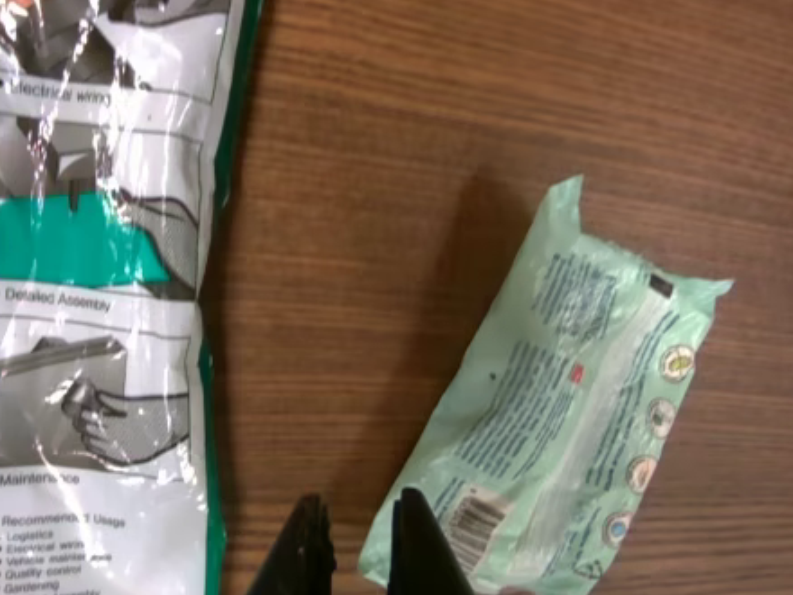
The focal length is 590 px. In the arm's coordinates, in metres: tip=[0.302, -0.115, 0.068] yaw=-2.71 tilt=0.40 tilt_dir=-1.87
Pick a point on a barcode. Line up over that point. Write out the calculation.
Barcode: at (476, 518)
Where the gripper would land: (284, 389)
Gap right in the image ≈ 0.054 m
Gap up in the image ≈ -0.037 m
Image right, in the arm's axes = (cos(yaw), sin(yaw)) = (cos(-2.71), sin(-2.71)) = (-0.908, -0.418)
Image up, in the arm's axes = (-sin(yaw), cos(yaw)) = (0.418, -0.908)
Move = gap right × image right + gap up × image up = 0.054 × (-0.908, -0.418) + (-0.037) × (0.418, -0.908) = (-0.064, 0.011) m
Goal = tip + move = (0.302, -0.115) + (-0.064, 0.011) = (0.238, -0.104) m
Length of the move = √((-0.064)² + 0.011²) = 0.065 m
Lined up before moving (within 0.02 m)? 0.065 ≥ 0.02, so no
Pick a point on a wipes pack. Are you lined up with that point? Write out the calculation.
Wipes pack: at (532, 462)
Where the gripper would land: (284, 389)
Gap right in the image ≈ 0.068 m
Gap up in the image ≈ -0.019 m
Image right, in the arm's axes = (cos(yaw), sin(yaw)) = (cos(-2.71), sin(-2.71)) = (-0.908, -0.418)
Image up, in the arm's axes = (-sin(yaw), cos(yaw)) = (0.418, -0.908)
Move = gap right × image right + gap up × image up = 0.068 × (-0.908, -0.418) + (-0.019) × (0.418, -0.908) = (-0.070, -0.011) m
Goal = tip + move = (0.302, -0.115) + (-0.070, -0.011) = (0.232, -0.126) m
Length of the move = √((-0.070)² + (-0.011)²) = 0.071 m
Lined up (within 0.02 m)? 0.071 ≥ 0.02, so no
